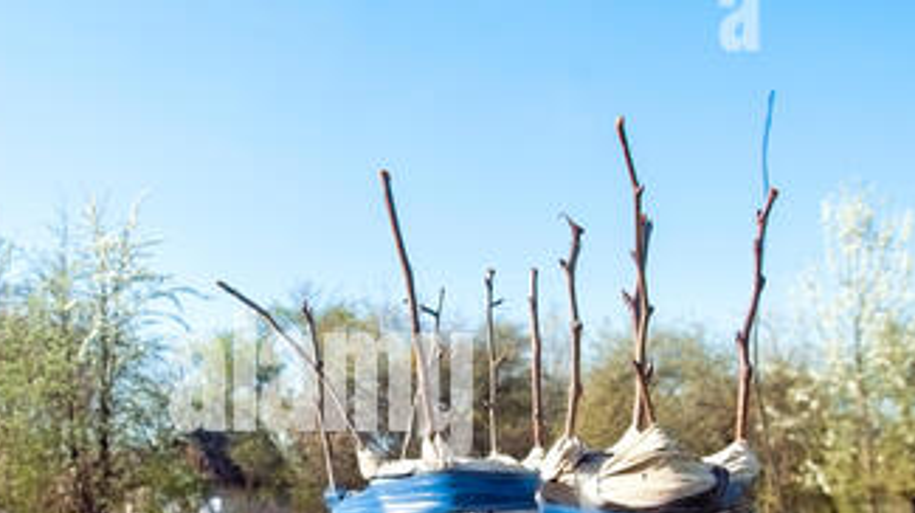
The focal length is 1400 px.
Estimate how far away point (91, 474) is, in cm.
151.2
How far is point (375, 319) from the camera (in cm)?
153.5
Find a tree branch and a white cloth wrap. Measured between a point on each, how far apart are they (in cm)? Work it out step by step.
Tree branch: pixel (640, 294), depth ≈ 109.2 cm
White cloth wrap: pixel (646, 489), depth ≈ 103.1 cm
Gap in the image plane ≈ 14.9 cm
Depth gap = 109.2 − 103.1 = 6.1 cm
Distance = √(gap in the image plane² + depth gap²) = √(14.9² + 6.1²) = 16.1 cm
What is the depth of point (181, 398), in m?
1.560
